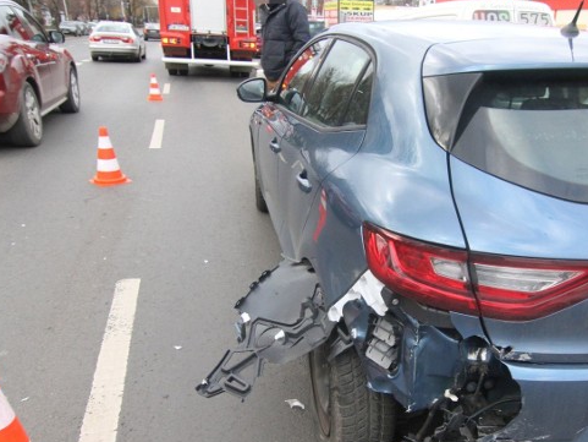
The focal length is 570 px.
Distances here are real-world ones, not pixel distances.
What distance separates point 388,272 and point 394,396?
43cm

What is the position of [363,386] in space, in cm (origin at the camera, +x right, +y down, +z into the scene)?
(26, 61, 207)

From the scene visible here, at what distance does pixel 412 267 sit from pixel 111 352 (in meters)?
2.26

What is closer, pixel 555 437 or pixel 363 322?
pixel 555 437

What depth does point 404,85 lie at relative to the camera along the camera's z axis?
2.11m

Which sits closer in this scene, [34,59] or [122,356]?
[122,356]

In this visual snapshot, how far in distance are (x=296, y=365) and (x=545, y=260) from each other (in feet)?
6.24

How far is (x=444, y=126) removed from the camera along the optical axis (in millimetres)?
1863

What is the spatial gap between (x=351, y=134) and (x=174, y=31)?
1624 centimetres

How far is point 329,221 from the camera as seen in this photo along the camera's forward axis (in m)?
2.23

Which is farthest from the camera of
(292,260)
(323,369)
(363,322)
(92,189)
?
(92,189)

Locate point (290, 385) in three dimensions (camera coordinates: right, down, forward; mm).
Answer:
(-14, 857, 2986)

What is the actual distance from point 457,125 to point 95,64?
22397mm

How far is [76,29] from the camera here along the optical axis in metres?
56.8

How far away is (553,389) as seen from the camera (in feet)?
4.99

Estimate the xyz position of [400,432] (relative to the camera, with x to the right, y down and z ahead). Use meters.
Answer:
(0.43, 0.85, 2.23)

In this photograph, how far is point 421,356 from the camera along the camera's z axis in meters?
1.68

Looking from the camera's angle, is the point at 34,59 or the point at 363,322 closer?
the point at 363,322

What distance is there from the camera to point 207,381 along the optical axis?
2399 millimetres

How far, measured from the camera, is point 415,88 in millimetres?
2054

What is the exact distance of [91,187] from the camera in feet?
21.3

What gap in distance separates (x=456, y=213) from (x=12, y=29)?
26.2 feet

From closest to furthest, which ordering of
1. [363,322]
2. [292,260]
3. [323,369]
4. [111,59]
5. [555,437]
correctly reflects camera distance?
[555,437], [363,322], [323,369], [292,260], [111,59]
